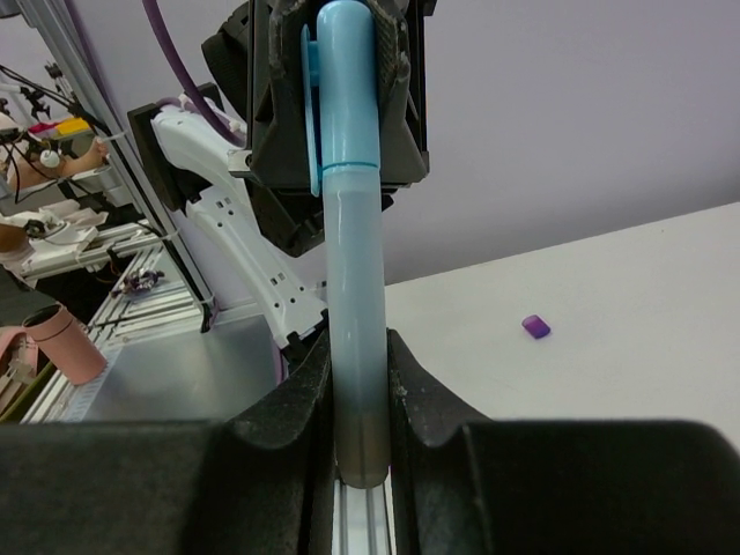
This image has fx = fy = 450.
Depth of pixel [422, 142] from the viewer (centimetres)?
About 16.7 cm.

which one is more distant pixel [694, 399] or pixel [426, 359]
Pixel [426, 359].

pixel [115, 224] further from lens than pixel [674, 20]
Yes.

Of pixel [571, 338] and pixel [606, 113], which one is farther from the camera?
Pixel [606, 113].

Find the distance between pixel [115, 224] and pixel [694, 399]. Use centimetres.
About 145.7 cm.

